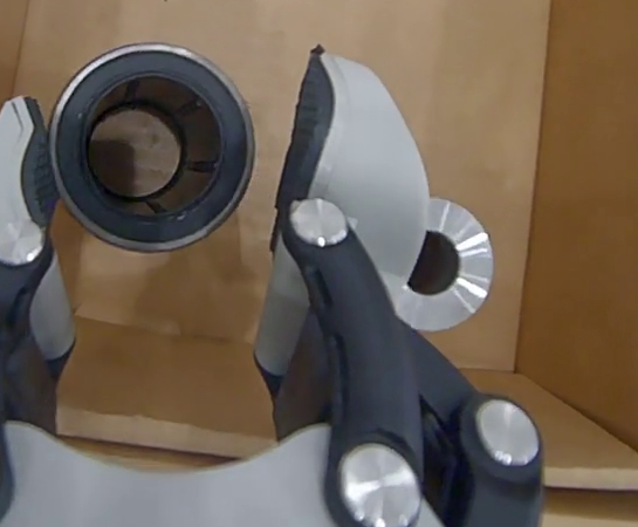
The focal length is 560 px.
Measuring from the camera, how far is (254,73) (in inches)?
7.82

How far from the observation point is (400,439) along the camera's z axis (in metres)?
0.074

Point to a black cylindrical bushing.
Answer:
(149, 70)

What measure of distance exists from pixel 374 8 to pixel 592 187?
0.098 m

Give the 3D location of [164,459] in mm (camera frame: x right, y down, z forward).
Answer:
(-39, 49, 151)

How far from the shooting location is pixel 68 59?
0.590 feet

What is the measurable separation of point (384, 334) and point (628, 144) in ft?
0.508

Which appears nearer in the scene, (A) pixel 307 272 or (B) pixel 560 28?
(A) pixel 307 272

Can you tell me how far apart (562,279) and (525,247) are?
0.020m

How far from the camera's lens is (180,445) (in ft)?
0.497

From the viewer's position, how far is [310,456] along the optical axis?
7.1cm

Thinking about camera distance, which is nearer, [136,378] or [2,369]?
[2,369]

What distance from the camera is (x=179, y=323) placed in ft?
0.684

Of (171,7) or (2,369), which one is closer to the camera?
(2,369)

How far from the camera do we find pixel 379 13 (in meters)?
0.207

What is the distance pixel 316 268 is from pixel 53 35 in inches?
5.93

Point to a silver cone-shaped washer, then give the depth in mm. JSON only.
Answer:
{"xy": [452, 268], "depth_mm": 178}

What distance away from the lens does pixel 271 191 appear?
0.209 m

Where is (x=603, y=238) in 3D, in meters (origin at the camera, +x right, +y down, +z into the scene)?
(0.093, -0.009, 0.208)
